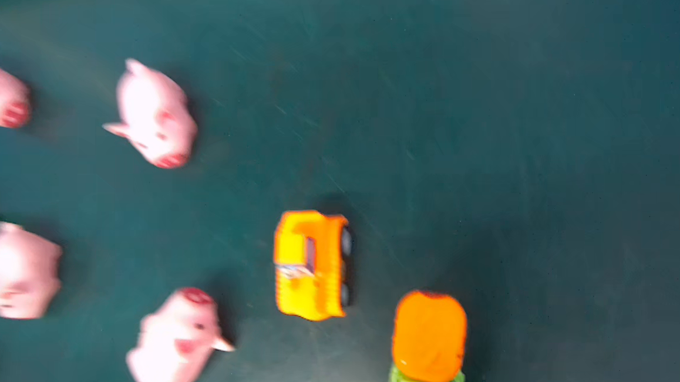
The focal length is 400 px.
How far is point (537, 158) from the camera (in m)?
0.172
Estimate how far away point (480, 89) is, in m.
0.182
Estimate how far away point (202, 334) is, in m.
0.180
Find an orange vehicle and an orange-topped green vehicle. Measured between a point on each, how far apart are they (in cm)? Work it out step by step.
Orange vehicle: at (314, 237), depth ≈ 16.9 cm
Orange-topped green vehicle: at (431, 325), depth ≈ 14.1 cm
Offset in the image plane ≈ 5.4 cm
Depth offset = 16.9 - 14.1 = 2.8 cm
Distance = √(offset in the image plane² + depth offset²) = √(5.4² + 2.8²) = 6.1 cm
